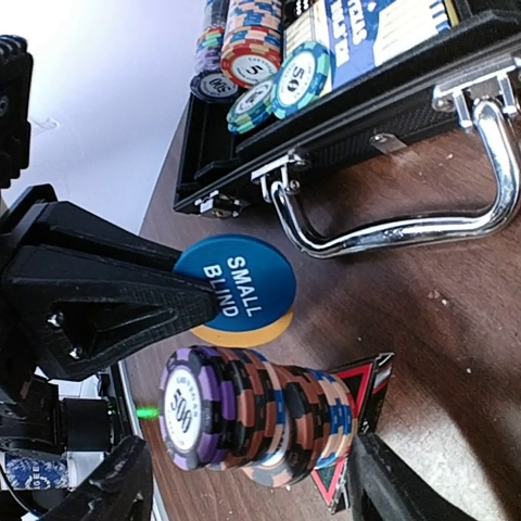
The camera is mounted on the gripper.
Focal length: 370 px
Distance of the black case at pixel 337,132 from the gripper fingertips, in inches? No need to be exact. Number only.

4

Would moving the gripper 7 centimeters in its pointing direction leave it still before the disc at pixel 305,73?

yes

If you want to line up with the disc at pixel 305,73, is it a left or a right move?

right

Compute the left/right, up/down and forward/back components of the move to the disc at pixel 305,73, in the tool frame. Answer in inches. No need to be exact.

right by 1, up by 4, forward by 4

